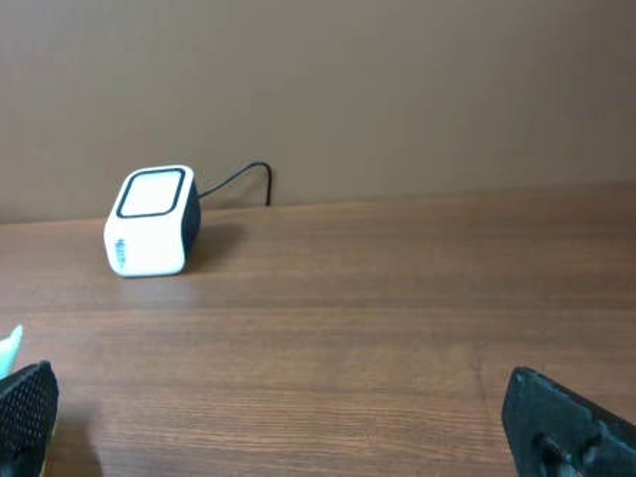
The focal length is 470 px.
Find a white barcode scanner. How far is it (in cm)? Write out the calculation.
Location: (155, 217)
Opposite edges: (106, 221), (200, 221)
Size in the image = 200 - 106 = 94 px
Real size ~ 10.3 cm
Depth = focal length * real size / size in the image = 470 * 10.3 / 94 = 51.5 cm
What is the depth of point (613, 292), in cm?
38.7
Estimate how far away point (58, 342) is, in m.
0.431
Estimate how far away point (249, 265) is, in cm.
51.2
